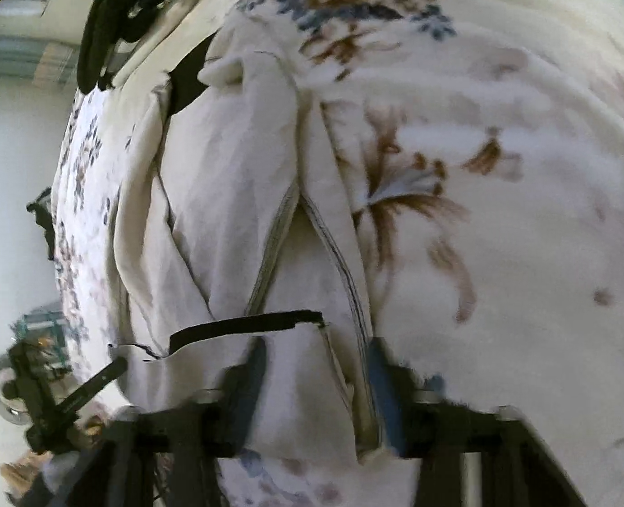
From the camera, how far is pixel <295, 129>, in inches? 6.5 in.
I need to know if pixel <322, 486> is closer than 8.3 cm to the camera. Nope.
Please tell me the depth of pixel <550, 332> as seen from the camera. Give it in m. 0.101 m.
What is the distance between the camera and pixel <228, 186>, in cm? 19.6 cm.
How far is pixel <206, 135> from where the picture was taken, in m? 0.226 m.
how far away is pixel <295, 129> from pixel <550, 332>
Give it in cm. 19.0 cm.
